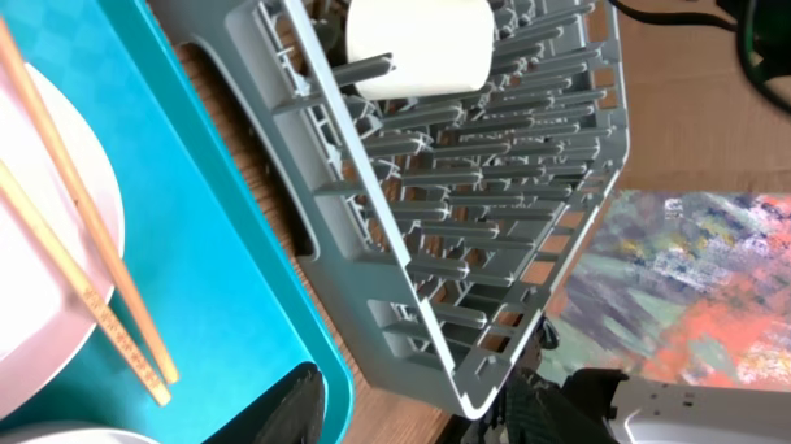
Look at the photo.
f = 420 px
For the part of the teal tray at (231,309) to be deleted by the crop, which half of the frame should be trimmed off, right or left? Left.
If you covered the left half of this photo with your hand, would most of the teal tray at (231,309) still be visible? No.
If air were blown at the plate at (47,323) from the photo's middle outward, which way would the plate at (47,323) be pushed, right or left? Left.
